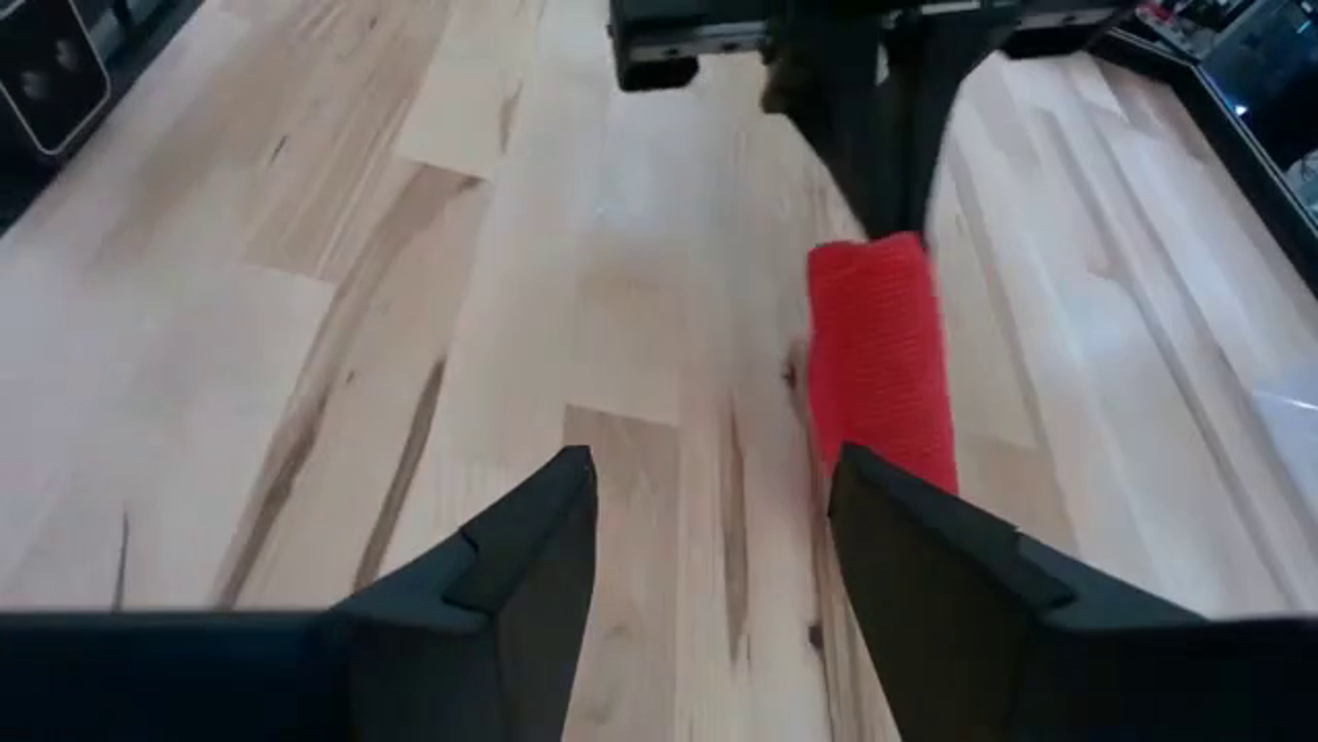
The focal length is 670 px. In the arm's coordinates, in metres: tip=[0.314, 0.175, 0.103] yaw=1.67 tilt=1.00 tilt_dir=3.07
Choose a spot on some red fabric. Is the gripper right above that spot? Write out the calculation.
Red fabric: pixel (880, 409)
Spot straight below the gripper: (591, 644)
Gap right in the picture ≈ 0.076 m
Gap up in the picture ≈ 0.061 m
Picture right, in the arm's axes = (cos(yaw), sin(yaw)) = (cos(1.67), sin(1.67)) = (-0.099, 0.995)
Picture up, in the arm's axes = (-sin(yaw), cos(yaw)) = (-0.995, -0.099)
Move = gap right · picture right + gap up · picture up = 0.076 · (-0.099, 0.995) + 0.061 · (-0.995, -0.099) = (-0.068, 0.070) m
Target = tip + move = (0.314, 0.175) + (-0.068, 0.070) = (0.246, 0.245) m
Distance to move = √((-0.068)² + 0.070²) = 0.098 m
Lined up (within 0.02 m)? 0.098 ≥ 0.02, so no
